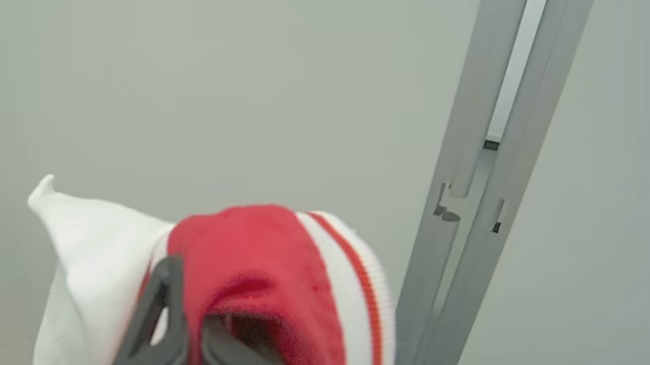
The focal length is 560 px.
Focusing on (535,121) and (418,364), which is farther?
(418,364)

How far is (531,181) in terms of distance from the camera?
57.9 centimetres

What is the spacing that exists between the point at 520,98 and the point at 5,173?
0.708 m

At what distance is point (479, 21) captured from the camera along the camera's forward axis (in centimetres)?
55.9

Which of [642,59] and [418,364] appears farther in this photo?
[418,364]

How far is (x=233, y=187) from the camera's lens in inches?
26.59

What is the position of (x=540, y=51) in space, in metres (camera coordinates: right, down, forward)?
(0.178, -0.110, 0.554)

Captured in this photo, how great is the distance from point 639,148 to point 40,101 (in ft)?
2.253

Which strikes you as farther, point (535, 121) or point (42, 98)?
point (42, 98)

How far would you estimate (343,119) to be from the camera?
0.615 metres

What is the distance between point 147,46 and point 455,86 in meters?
0.348

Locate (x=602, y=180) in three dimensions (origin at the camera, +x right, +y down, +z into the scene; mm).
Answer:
(232, 1, 560)

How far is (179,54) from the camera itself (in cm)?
65.6

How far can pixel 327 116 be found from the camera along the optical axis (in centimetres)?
62.0

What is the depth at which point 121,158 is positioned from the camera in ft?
2.362

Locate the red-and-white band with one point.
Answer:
(288,296)

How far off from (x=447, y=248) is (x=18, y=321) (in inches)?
17.07

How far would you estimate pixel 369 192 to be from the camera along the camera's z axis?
0.625 metres
